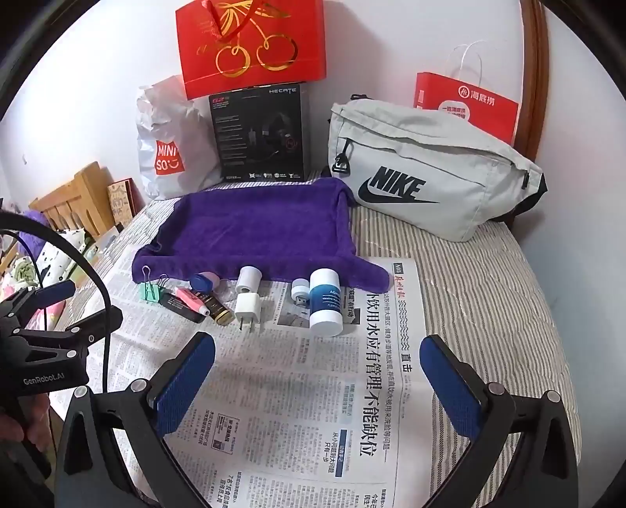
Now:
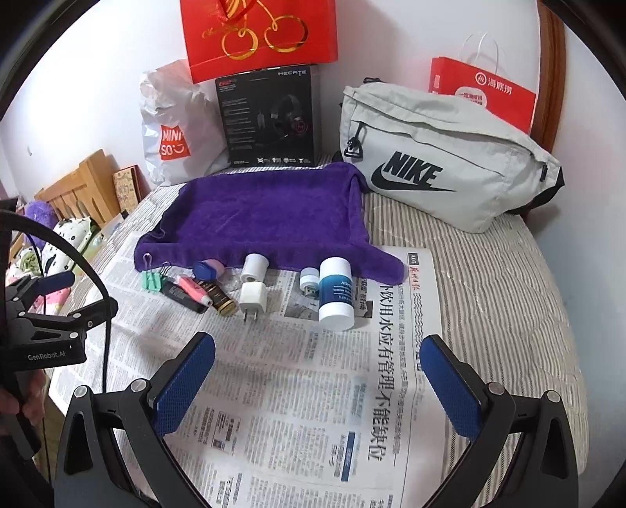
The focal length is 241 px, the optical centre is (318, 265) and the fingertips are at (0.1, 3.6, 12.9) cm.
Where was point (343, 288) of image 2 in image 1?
[331, 297]
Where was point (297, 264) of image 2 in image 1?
[289, 275]
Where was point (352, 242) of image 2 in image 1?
[340, 254]
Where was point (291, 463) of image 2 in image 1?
[287, 460]
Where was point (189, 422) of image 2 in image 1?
[189, 425]
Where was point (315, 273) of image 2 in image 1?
[305, 284]
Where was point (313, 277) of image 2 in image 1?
[304, 287]
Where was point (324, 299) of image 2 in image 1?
[314, 308]
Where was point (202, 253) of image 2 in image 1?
[197, 267]
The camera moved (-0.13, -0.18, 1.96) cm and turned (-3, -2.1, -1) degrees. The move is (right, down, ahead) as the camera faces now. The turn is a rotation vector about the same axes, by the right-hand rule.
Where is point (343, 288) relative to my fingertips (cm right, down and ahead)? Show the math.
Match in image 1: (331, 297)
Lens distortion: small
With the camera's turn undone = (331, 297) rotated by (3, 2.1, 1) degrees = (339, 285)
Parallax in x = 339 − 343 = -4 px, too small to triangulate
Estimated depth ≈ 24.2 cm
Right of the camera = (x − centre x) × depth / focal length = (343 − 318) × 24.2 / 241 = 2.5 cm
Down from the camera = (y − centre y) × depth / focal length = (288 − 265) × 24.2 / 241 = 2.3 cm
Offset = (right, down, depth) − fingertips = (2.5, 2.3, 24.2) − (0.1, 3.6, 12.9) = (2.4, -1.3, 11.3) cm
Would closing now pinch that exact spot? no
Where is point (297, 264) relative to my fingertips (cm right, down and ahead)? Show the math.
Match in image 1: (289, 275)
Lens distortion: small
With the camera's turn undone = (289, 275) rotated by (3, 2.1, 1) degrees = (298, 262)
Parallax in y = 262 − 264 = -2 px, too small to triangulate
Estimated depth ≈ 29.3 cm
Right of the camera = (x − centre x) × depth / focal length = (297 − 318) × 29.3 / 241 = -2.6 cm
Down from the camera = (y − centre y) × depth / focal length = (264 − 265) × 29.3 / 241 = -0.1 cm
Offset = (right, down, depth) − fingertips = (-2.6, -0.1, 29.3) − (0.1, 3.6, 12.9) = (-2.7, -3.7, 16.4) cm
Would closing now pinch that exact spot? no
